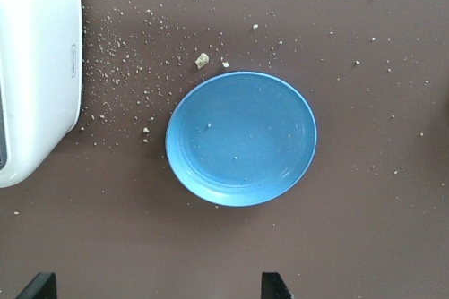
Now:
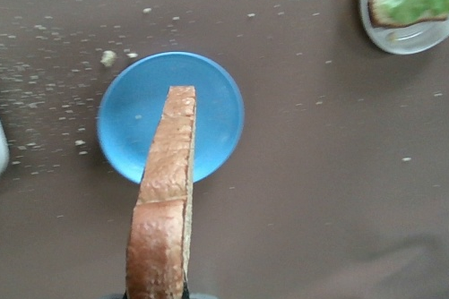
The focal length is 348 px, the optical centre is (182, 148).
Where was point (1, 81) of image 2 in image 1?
[98, 50]
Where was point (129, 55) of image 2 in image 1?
[223, 63]
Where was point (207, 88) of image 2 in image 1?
[286, 119]
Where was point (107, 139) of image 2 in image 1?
[172, 135]
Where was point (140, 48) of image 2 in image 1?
[235, 61]
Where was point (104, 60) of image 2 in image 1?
[197, 61]
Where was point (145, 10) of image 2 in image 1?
[253, 26]
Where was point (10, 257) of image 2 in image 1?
[46, 212]
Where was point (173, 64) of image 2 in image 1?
[262, 85]
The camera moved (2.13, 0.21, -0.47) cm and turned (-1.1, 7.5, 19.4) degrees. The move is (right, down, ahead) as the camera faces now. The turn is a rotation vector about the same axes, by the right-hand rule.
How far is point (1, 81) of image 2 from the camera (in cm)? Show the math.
In image 1: (98, 50)
Lens distortion: small
Without the rotation = (98, 50) rotated by (1.1, -7.5, -19.4) degrees = (17, 81)
Disparity in x = 17 - 1 = 16 px
Pixels from centre = 17 - 182 = -165 px
Depth = (focal length * move right - pixels from centre * move ahead) / disparity = (348 * 2.13 - (-165) * (-0.47)) / 16 = (741.24 - 77.55) / 16 = 663.69 / 16 = 41.5 cm
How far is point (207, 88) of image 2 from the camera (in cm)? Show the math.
In image 1: (286, 119)
Lens distortion: small
Without the rotation = (286, 119) rotated by (1.1, -7.5, -19.4) degrees = (223, 89)
Disparity in x = 223 - 207 = 16 px
Pixels from centre = 223 - 182 = 41 px
Depth = (focal length * move right - pixels from centre * move ahead) / disparity = (348 * 2.13 - 41 * (-0.47)) / 16 = (741.24 - (-19.27)) / 16 = 760.51 / 16 = 47.5 cm
